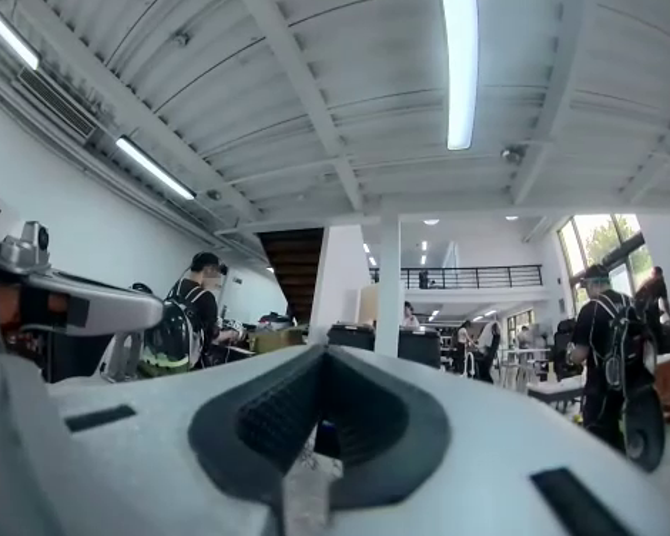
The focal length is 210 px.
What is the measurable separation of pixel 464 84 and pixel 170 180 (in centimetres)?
291.9

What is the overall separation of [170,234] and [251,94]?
118.81 inches

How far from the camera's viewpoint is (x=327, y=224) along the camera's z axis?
2899 millimetres

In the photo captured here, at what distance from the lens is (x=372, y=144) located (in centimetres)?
180.9

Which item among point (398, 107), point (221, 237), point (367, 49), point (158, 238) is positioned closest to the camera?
point (367, 49)

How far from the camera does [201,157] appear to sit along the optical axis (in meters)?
2.106

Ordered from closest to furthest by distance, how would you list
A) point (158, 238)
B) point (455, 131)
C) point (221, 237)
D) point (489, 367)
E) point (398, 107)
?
point (455, 131)
point (398, 107)
point (489, 367)
point (158, 238)
point (221, 237)

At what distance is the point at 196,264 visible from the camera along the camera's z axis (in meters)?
1.379

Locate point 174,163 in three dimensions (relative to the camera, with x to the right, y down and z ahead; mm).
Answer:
(-2097, -1313, 2191)

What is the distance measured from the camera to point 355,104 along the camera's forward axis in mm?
1425

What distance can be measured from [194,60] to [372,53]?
137.1 centimetres

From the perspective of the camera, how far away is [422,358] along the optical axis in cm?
217.4

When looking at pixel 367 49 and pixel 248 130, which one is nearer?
pixel 367 49

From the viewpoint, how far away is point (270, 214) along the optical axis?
123.29 inches

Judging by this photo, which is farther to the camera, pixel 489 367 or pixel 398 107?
pixel 489 367

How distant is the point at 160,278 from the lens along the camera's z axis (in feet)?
10.166

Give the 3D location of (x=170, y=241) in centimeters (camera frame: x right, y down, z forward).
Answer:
(-290.9, -39.9, 322.6)

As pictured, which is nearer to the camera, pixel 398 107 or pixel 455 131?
pixel 455 131

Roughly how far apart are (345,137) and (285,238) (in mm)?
2180

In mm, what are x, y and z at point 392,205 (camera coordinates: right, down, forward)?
(707, -745, 2496)

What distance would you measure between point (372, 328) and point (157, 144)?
344.3 cm

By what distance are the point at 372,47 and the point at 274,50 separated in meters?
0.646

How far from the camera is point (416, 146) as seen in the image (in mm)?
1736
